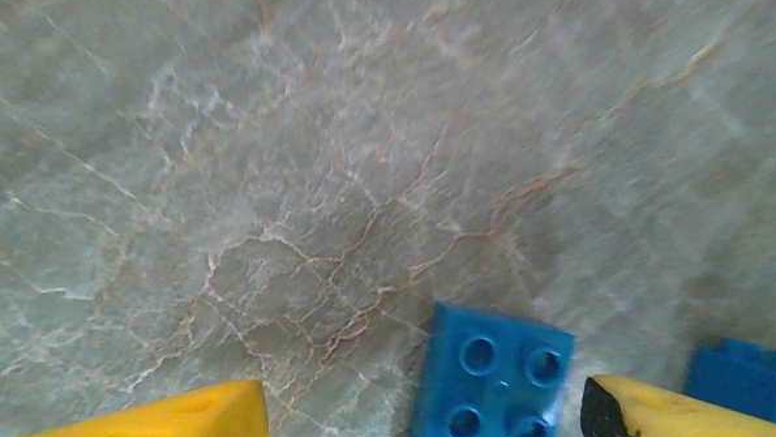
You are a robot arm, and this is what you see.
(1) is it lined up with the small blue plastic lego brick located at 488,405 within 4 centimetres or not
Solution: yes
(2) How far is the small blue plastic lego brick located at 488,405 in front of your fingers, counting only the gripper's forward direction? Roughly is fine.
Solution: about 0.02 metres
